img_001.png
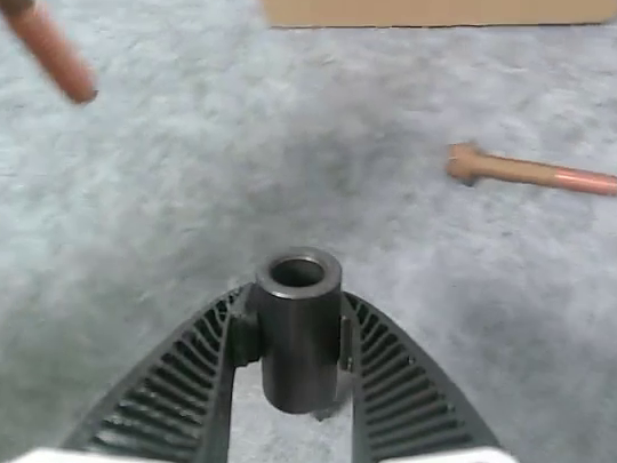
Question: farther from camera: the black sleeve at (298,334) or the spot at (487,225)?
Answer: Looks like the spot at (487,225).

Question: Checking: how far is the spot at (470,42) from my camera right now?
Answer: About 27.0 cm from the camera.

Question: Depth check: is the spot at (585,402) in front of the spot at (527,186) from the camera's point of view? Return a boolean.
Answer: true

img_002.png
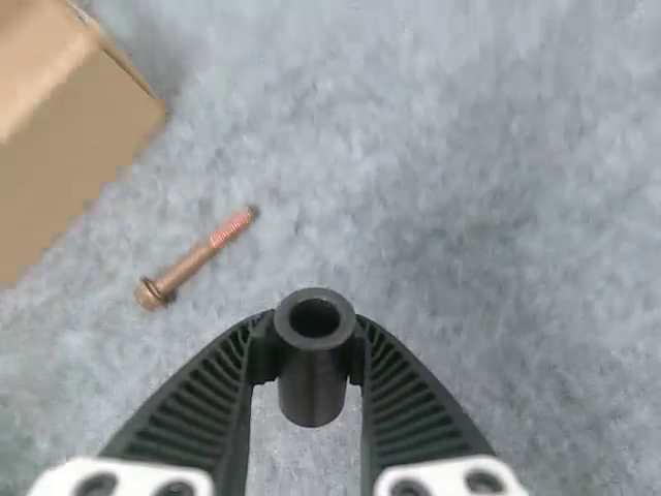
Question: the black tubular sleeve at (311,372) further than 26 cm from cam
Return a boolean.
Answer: false

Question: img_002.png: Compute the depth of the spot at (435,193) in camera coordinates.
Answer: The depth is 23.5 cm.

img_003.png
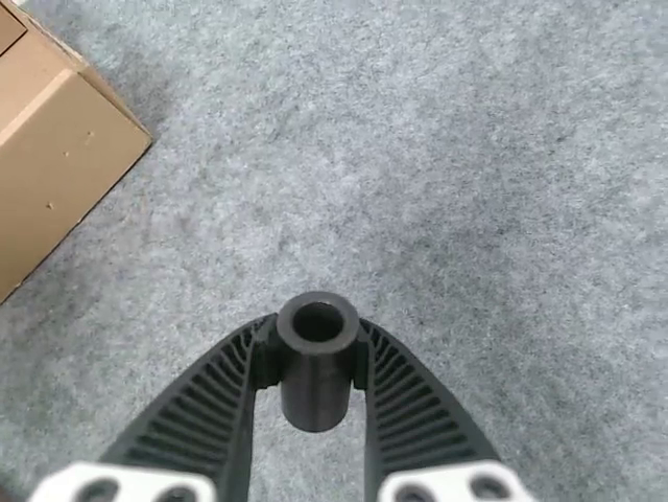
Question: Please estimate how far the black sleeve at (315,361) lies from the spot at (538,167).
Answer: That's roughly 16.9 cm.

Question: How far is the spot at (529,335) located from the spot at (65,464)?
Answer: It's about 23.4 cm.

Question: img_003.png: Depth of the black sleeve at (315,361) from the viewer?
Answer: The camera is 11.1 cm from the black sleeve at (315,361).

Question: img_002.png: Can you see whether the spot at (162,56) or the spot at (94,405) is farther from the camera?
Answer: The spot at (162,56) is deeper.

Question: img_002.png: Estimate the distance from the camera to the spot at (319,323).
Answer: Roughly 12.9 cm from the viewpoint.

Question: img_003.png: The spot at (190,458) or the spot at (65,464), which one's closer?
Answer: That would be the spot at (190,458).

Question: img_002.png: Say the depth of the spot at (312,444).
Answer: It's about 21.3 cm away.

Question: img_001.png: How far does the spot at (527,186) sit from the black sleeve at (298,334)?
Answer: Close to 16.2 cm.

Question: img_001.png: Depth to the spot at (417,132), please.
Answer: Around 25.4 cm.

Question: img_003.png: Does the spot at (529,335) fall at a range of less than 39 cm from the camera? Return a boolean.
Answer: true

